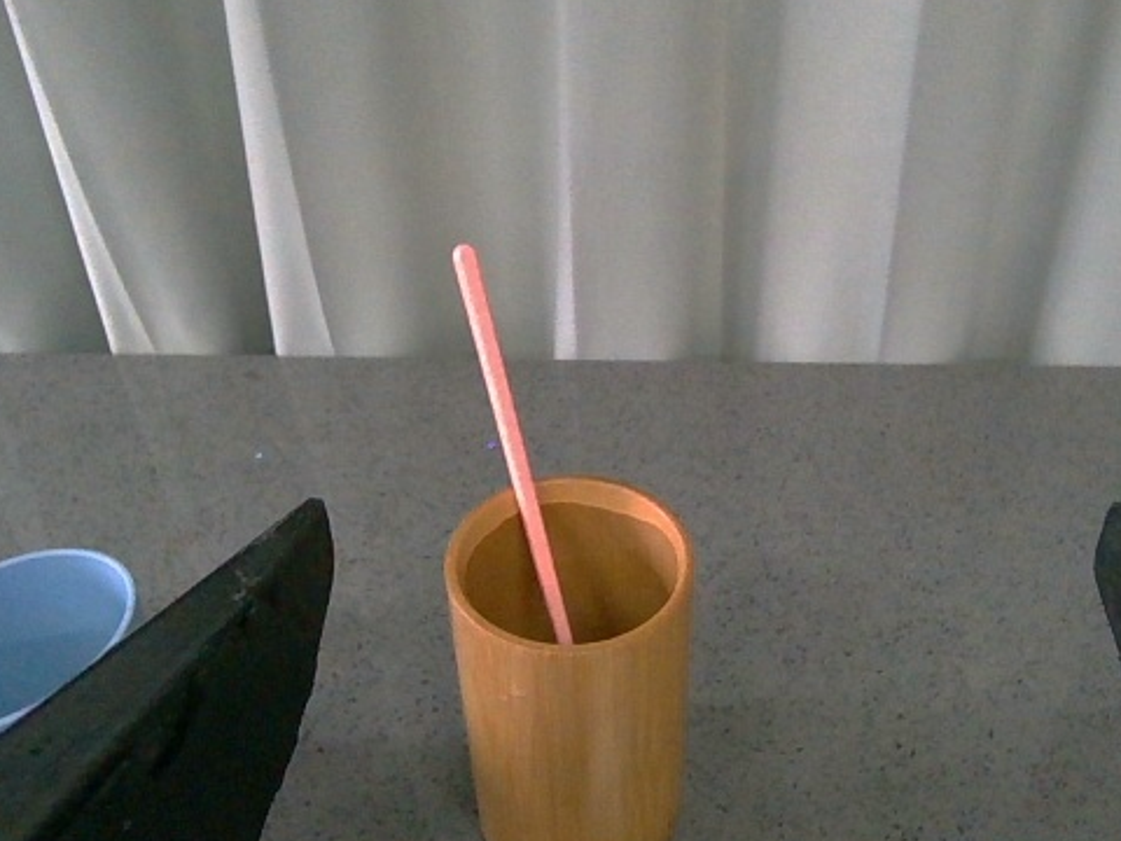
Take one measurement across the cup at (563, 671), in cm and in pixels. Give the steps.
True span ~ 7.5 cm
Edges: (458, 671), (687, 671)
Span in pixels = 687 - 458 = 229 px
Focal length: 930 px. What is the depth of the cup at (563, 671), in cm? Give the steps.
Distance = focal length * true span / span in pixels = 930 * 7.5 / 229 = 30.5 cm
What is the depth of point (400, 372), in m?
0.643
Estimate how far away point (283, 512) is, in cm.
52.4
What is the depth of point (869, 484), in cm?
53.7
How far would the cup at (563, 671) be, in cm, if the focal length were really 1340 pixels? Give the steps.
Distance = focal length * true span / span in pixels = 1340 * 7.5 / 229 = 43.9 cm
